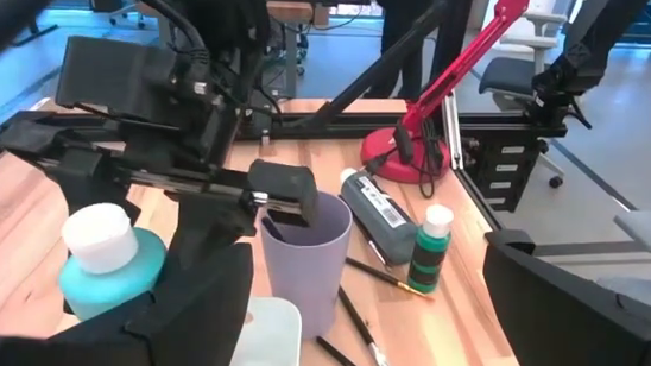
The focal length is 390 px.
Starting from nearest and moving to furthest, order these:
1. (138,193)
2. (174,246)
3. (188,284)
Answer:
1. (188,284)
2. (174,246)
3. (138,193)

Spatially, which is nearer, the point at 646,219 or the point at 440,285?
the point at 440,285

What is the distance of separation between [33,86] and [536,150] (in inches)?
131.67

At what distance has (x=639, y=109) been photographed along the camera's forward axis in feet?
10.137

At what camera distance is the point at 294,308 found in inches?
11.66

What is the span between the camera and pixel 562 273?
0.273 feet

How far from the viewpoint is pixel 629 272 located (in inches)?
61.49

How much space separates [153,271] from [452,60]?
58.3 centimetres

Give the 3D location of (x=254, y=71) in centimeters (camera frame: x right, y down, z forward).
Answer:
(-4.9, -7.7, 27.0)

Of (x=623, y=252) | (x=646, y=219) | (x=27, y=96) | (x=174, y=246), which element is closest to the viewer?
(x=174, y=246)

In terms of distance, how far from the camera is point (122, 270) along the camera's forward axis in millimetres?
191

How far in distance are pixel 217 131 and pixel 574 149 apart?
2.836 meters

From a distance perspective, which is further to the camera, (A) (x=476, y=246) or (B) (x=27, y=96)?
(B) (x=27, y=96)

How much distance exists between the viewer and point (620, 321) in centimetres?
6.2

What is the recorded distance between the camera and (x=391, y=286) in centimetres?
42.4

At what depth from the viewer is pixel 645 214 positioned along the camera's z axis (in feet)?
2.306

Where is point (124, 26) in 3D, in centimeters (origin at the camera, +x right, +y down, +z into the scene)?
(-192.2, -149.3, 375.4)

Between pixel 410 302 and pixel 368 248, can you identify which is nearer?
pixel 410 302

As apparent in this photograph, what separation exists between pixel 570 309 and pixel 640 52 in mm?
6106

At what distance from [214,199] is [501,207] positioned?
772mm

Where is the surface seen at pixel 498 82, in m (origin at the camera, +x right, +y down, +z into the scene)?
(0.902, -0.523, 1.965)

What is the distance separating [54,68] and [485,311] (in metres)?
3.758

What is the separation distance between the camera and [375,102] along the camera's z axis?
0.828 meters
